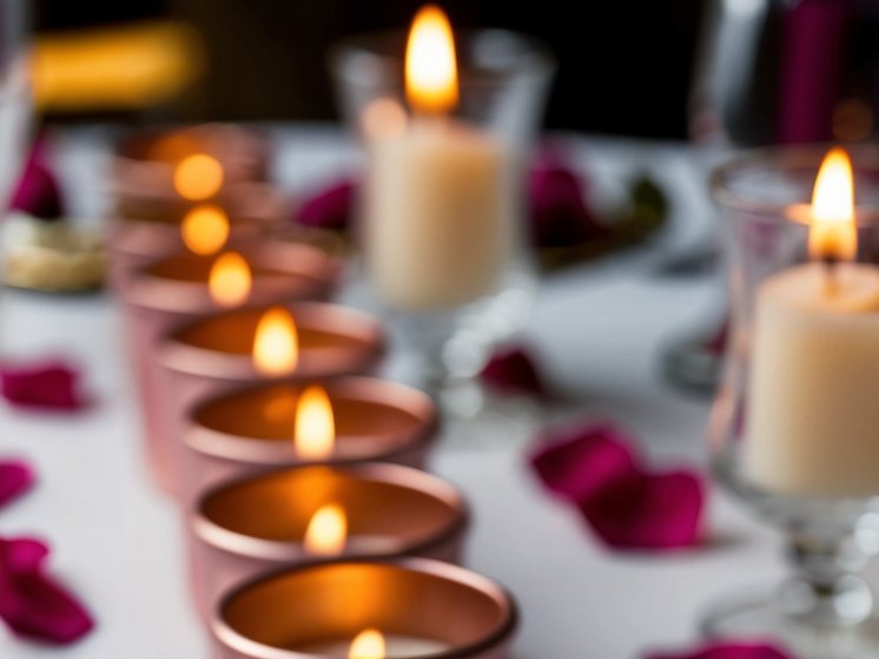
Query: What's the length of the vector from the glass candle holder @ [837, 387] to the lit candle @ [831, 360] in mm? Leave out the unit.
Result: 7
